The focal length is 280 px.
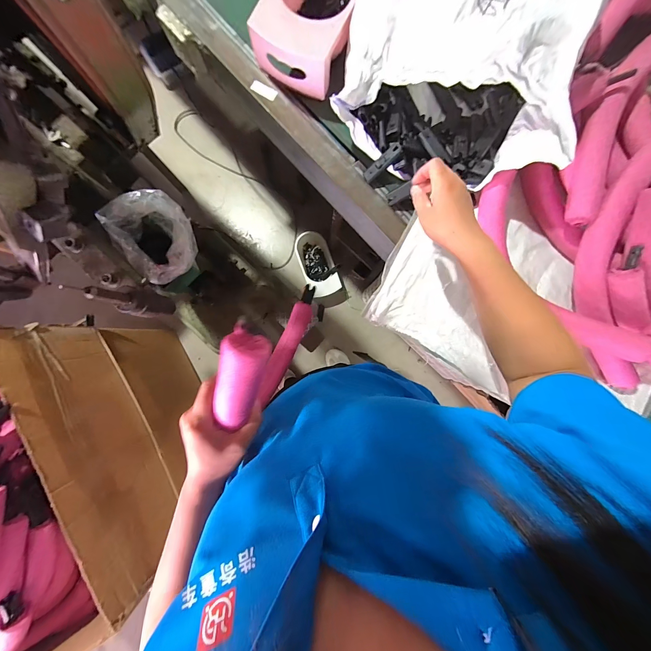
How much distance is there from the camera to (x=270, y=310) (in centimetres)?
135.7

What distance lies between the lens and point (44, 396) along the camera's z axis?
2.094ft

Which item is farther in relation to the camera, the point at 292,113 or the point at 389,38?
the point at 292,113

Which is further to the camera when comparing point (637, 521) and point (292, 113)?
point (292, 113)

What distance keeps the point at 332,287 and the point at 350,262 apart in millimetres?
147

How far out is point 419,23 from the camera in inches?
17.02

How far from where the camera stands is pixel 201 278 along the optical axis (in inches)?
45.80

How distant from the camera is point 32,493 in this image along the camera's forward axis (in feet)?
1.928

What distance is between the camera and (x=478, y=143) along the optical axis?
0.509 metres

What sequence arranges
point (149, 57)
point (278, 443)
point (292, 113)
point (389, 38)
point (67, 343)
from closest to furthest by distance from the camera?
point (278, 443)
point (389, 38)
point (292, 113)
point (67, 343)
point (149, 57)

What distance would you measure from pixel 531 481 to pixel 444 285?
1.355ft

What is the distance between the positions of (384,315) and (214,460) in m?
0.354

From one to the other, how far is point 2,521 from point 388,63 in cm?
107.3

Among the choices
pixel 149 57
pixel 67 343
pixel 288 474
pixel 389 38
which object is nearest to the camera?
pixel 288 474

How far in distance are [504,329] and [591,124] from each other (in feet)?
1.410

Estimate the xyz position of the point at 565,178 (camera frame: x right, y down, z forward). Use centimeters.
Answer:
(43.5, -26.6, 51.4)

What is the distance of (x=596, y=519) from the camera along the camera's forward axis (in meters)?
0.151

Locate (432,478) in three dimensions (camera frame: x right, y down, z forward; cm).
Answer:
(7.0, 10.1, 18.6)

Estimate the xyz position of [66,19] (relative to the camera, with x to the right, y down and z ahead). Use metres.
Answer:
(-0.333, -0.393, 0.363)

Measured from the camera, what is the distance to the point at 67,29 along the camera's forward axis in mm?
369

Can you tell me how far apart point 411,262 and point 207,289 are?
0.931 m

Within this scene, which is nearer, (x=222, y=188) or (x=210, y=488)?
(x=210, y=488)

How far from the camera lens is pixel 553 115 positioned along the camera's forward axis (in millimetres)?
435
